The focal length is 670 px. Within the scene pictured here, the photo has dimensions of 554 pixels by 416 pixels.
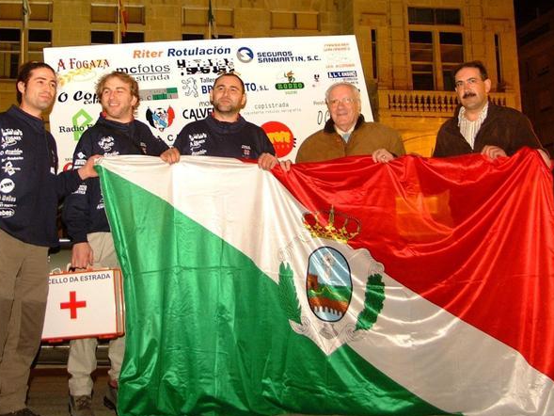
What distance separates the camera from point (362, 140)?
16.1ft

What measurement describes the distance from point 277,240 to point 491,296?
1.36 meters

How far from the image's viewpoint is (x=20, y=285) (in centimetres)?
410

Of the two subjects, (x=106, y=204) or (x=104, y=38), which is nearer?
(x=106, y=204)

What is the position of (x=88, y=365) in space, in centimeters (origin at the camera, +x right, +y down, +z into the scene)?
(-118, 99, 425)

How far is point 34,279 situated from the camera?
4115 millimetres

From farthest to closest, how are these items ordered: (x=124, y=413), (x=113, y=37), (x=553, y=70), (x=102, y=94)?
(x=553, y=70)
(x=113, y=37)
(x=102, y=94)
(x=124, y=413)

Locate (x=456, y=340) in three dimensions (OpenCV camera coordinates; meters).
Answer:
(1.08, 0.79, 3.95)

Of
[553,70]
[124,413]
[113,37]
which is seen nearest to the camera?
[124,413]

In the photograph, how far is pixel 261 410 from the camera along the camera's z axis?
392 cm

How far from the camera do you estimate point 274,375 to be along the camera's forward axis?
3.96m

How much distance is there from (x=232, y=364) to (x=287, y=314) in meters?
0.43

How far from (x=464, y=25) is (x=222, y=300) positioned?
17666 millimetres

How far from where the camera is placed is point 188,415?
156 inches

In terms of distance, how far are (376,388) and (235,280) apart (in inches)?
41.8

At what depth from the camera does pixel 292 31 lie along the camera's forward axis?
19213mm

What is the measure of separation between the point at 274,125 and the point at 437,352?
3.84 metres

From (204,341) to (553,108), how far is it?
40.1 meters

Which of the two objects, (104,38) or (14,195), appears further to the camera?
(104,38)

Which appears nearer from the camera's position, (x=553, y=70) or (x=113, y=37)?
(x=113, y=37)

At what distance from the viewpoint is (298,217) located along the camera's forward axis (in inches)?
166

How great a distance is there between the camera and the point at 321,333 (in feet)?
13.2

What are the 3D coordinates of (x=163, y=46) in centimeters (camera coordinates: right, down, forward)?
(-121, -171, 713)
